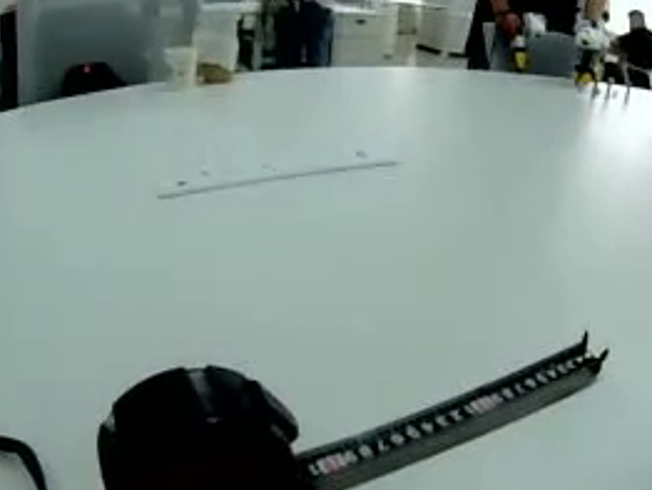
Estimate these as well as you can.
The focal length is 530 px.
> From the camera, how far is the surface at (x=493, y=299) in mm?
approx. 411 millimeters
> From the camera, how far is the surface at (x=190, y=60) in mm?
approx. 955 millimeters
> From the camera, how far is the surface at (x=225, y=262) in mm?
approx. 441 millimeters
